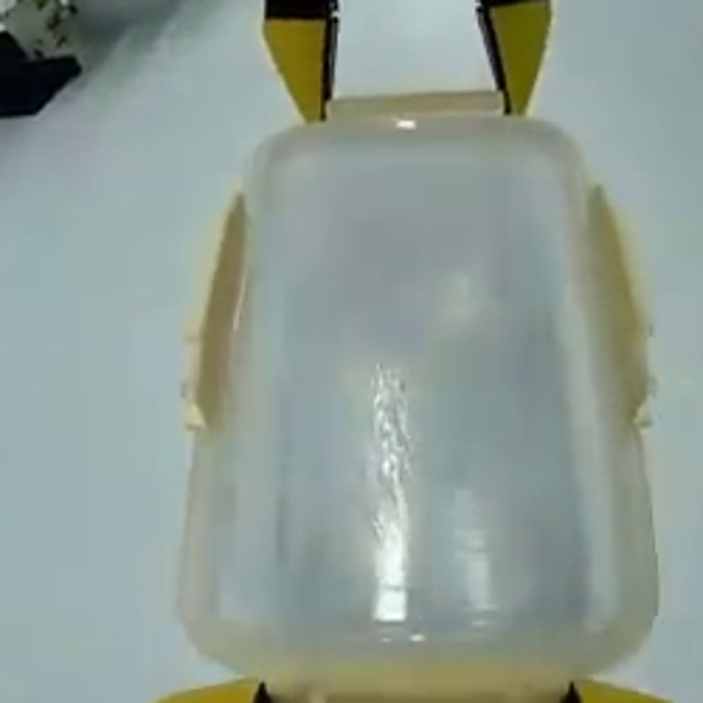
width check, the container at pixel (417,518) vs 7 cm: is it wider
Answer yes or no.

Yes.

